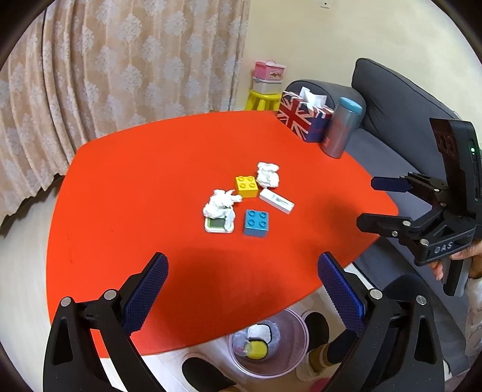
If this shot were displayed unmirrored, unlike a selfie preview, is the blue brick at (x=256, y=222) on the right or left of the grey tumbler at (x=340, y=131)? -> left
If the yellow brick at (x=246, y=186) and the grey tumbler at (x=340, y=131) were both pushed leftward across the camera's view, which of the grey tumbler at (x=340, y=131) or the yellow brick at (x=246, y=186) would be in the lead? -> the yellow brick
